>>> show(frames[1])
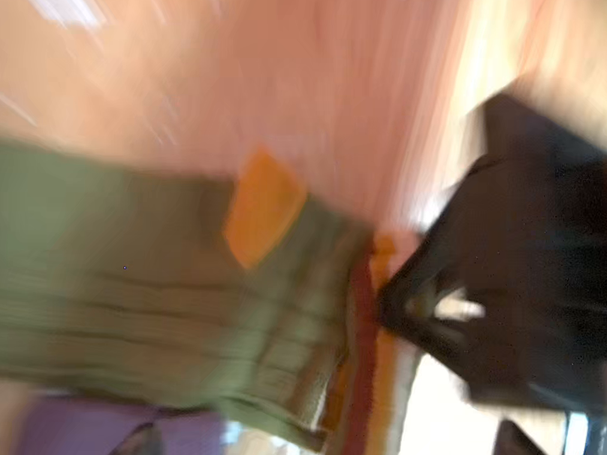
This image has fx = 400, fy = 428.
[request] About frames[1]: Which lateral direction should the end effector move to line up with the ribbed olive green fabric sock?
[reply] left
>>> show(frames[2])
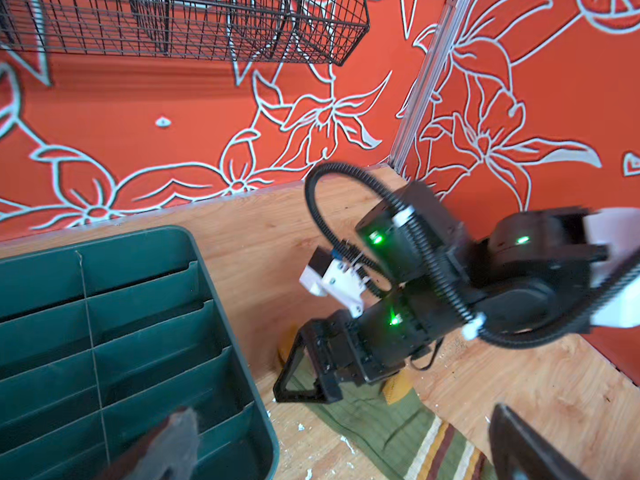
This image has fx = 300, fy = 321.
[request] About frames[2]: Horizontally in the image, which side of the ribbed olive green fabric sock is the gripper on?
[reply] left
